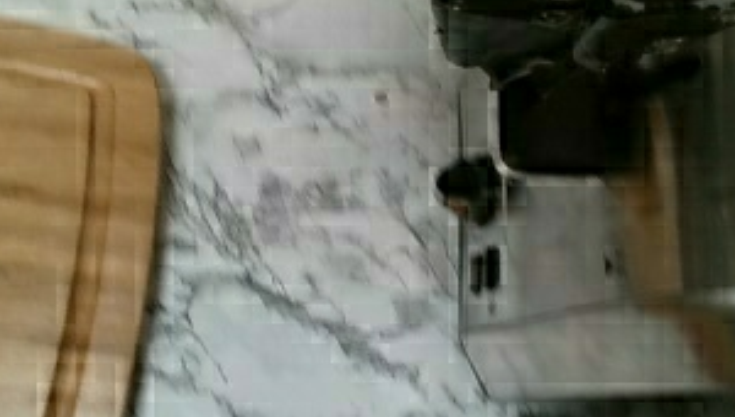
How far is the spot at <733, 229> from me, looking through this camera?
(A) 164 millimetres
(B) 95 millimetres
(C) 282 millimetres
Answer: A
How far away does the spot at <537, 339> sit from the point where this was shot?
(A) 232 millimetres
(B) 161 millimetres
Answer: A
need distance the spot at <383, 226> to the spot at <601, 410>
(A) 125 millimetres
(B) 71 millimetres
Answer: A
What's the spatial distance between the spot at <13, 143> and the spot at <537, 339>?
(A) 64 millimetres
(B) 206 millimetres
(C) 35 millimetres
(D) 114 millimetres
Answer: B
